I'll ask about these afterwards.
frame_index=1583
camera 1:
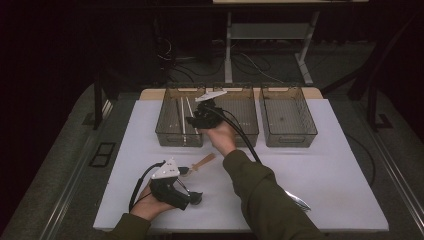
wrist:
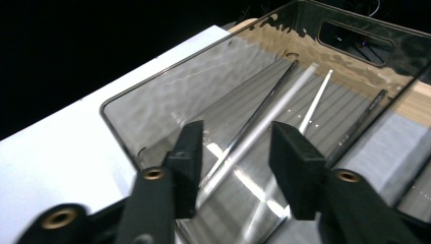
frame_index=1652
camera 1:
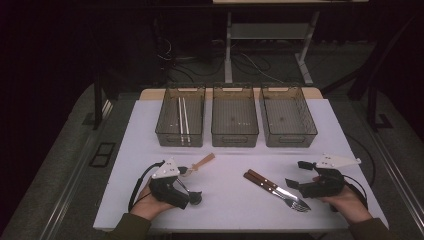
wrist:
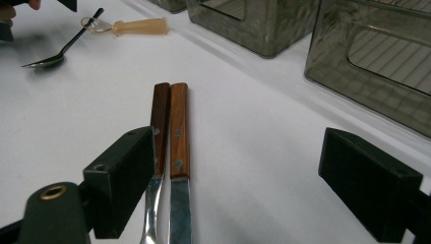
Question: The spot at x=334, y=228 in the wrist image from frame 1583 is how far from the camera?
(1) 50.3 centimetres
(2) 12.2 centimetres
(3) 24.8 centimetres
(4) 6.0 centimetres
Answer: 4

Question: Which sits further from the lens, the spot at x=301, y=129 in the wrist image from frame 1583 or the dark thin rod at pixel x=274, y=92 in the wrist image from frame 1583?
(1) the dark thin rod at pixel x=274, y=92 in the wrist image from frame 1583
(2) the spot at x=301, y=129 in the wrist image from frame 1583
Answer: 1

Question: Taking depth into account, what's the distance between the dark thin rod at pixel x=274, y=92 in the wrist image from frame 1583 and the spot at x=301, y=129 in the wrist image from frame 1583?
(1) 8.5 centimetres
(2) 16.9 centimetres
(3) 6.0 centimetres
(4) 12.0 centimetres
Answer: 3

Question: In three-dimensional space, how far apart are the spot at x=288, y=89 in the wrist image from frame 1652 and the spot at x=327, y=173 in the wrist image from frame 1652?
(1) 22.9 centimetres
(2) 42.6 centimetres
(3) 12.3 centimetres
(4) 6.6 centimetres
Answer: 3

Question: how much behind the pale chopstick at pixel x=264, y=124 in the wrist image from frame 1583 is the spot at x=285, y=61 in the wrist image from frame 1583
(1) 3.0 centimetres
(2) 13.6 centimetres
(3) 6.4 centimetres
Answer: 3

